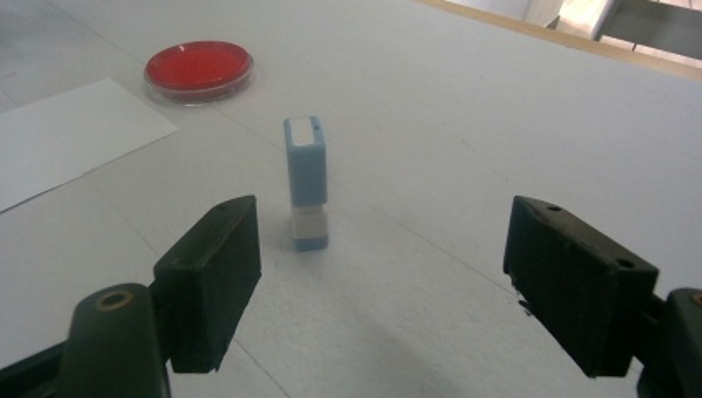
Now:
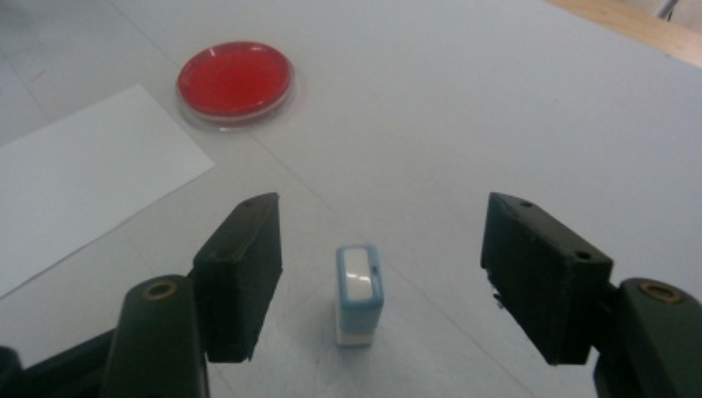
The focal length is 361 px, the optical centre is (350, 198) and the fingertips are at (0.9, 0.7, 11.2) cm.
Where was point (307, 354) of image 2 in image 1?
[265, 259]
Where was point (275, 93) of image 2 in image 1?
[237, 74]
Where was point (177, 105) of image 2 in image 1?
[145, 87]
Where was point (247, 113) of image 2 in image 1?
[209, 87]
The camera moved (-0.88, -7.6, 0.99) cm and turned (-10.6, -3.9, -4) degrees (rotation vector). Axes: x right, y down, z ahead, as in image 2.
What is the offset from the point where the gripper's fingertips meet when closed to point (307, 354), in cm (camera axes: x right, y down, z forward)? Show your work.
Same point in image 1: (265, 259)
Lens distortion: small
Corrected for the turn = (265, 259) rotated by (10.6, 3.9, 4) degrees = (290, 186)
Disparity in y = 186 - 354 = -168 px
Pixels from centre = 186 - 198 = -12 px
Depth = (focal length * move down - pixels from centre * move ahead) / disparity = (361 * (-7.6) - (-12) * 0.99) / (-168) = (-2743.6 - (-11.88)) / (-168) = -2731.72 / (-168) = 16.3 cm
Right of the camera = (x - centre x) * depth / focal length = (307 - 350) * 16.3 / 361 = -1.9 cm
Down from the camera = (y - centre y) * depth / focal length = (354 - 198) * 16.3 / 361 = 7.0 cm
Offset = (right, down, depth) - fingertips = (-1.9, 7.0, 16.3) - (0.9, 0.7, 11.2) = (-2.8, 6.3, 5.1) cm
Between the fingers? no
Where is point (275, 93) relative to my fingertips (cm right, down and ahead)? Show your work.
Same point in image 1: (237, 74)
Lens distortion: small
Corrected for the turn = (237, 74) rotated by (10.6, 3.9, 4) degrees = (267, -11)
Disparity in y = -11 - 93 = -104 px
Pixels from centre = -11 - 198 = -209 px
Depth = (focal length * move down - pixels from centre * move ahead) / disparity = (361 * (-7.6) - (-209) * 0.99) / (-104) = (-2743.6 - (-206.91)) / (-104) = -2536.69 / (-104) = 24.4 cm
Right of the camera = (x - centre x) * depth / focal length = (275 - 350) * 24.4 / 361 = -5.1 cm
Down from the camera = (y - centre y) * depth / focal length = (93 - 198) * 24.4 / 361 = -7.1 cm
Offset = (right, down, depth) - fingertips = (-5.1, -7.1, 24.4) - (0.9, 0.7, 11.2) = (-6.0, -7.8, 13.2) cm
Between the fingers? no
